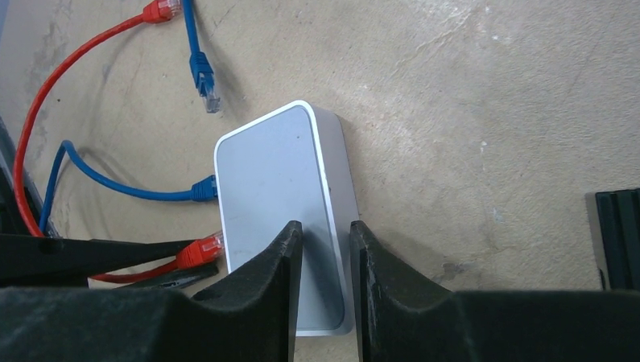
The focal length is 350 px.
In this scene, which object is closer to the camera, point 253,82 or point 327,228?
point 327,228

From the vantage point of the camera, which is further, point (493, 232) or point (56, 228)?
point (56, 228)

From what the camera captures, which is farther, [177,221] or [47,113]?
[47,113]

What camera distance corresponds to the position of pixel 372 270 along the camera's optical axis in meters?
0.10

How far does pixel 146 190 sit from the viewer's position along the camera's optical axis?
27.1cm

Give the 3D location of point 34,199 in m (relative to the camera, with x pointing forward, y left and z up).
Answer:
(0.424, 0.343, -0.022)

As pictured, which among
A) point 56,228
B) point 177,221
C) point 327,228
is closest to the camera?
point 327,228

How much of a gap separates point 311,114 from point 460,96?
0.06 metres

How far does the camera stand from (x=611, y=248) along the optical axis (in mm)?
88

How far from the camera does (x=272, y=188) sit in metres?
0.17

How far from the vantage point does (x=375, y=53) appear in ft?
0.54

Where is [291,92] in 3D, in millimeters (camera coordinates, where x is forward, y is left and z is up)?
(191, 15, 48)

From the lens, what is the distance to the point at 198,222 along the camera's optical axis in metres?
0.23

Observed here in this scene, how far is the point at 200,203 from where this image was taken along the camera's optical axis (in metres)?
0.23

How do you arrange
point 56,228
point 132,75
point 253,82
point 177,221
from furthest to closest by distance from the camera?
point 56,228
point 132,75
point 177,221
point 253,82

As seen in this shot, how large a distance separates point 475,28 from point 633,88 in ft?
0.19

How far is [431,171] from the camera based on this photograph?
14.4cm

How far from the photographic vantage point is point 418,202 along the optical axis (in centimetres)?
14.7

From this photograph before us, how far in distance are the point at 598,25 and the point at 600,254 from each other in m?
0.08

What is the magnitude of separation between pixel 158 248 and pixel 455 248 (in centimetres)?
15.6

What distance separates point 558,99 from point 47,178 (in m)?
0.47

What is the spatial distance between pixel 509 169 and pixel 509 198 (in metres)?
0.01

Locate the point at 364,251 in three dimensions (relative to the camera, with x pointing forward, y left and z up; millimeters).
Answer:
(121, -15, -25)
